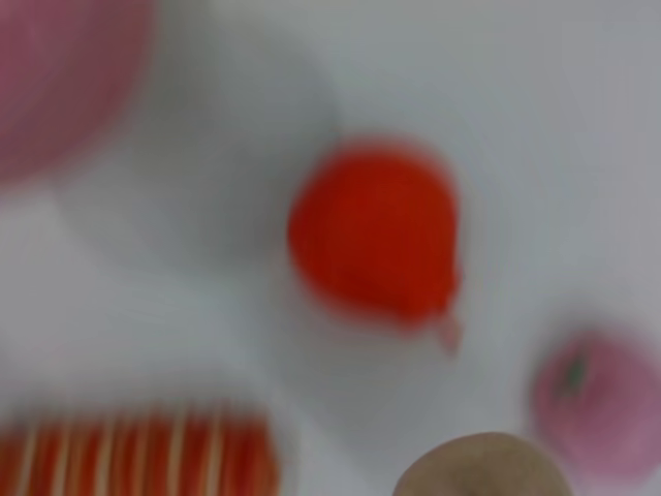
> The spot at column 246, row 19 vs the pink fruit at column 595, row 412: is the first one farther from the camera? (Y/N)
Y
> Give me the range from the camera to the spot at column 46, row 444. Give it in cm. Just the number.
26.7
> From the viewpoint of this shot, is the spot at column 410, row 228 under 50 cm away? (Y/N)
Y
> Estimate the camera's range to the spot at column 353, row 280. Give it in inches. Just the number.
11.8
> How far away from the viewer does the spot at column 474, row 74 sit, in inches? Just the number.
14.0
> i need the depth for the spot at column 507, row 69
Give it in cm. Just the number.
35.6
